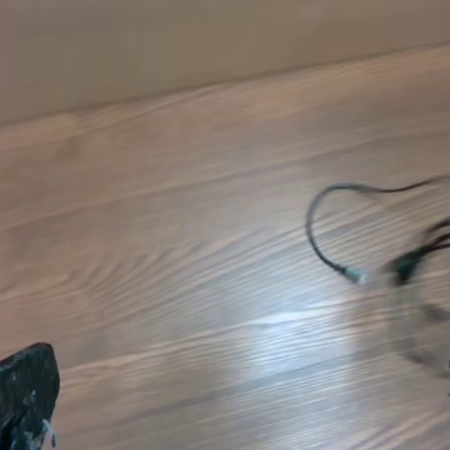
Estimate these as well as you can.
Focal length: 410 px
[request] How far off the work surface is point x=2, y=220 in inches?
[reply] 0.0 inches
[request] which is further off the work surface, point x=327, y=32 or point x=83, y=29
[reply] Point x=83, y=29
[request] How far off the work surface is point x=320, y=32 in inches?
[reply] 2.7 inches
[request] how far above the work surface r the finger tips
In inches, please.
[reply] 17.4 inches
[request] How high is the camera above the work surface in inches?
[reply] 21.4 inches
